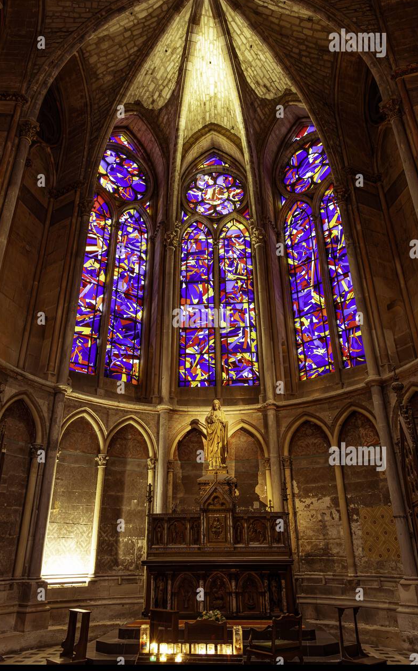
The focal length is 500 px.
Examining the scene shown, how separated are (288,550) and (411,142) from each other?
26.8 feet

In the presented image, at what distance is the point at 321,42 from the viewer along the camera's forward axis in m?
14.3

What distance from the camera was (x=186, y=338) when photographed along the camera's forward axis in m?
14.9

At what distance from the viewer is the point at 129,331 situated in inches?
569

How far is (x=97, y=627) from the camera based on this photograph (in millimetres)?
10170

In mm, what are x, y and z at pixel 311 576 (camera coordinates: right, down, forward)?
(2288, 5373, 11099)

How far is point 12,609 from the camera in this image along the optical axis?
9.08 meters

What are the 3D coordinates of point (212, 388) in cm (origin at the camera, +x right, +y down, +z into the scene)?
(11, 151, 1414)

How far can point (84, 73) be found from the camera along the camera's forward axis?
14.4m

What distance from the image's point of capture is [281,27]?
14.7m

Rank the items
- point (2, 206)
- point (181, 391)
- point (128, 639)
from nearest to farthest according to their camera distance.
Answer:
point (128, 639) → point (2, 206) → point (181, 391)

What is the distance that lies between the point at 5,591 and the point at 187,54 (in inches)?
617

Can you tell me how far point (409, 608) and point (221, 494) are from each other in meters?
3.82

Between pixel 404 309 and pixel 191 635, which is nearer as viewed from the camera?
pixel 191 635

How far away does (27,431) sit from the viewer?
35.0ft

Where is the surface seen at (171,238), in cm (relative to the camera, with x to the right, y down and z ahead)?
(-117, -296, 1537)

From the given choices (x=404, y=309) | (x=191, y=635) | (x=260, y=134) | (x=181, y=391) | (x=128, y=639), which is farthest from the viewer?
(x=260, y=134)

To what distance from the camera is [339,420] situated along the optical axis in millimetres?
11801

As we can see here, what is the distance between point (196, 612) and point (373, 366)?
6.04m

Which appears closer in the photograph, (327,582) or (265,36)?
(327,582)

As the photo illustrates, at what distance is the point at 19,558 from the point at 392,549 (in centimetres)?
741

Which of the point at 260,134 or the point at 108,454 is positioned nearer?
the point at 108,454

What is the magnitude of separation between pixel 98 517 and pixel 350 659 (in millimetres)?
6596
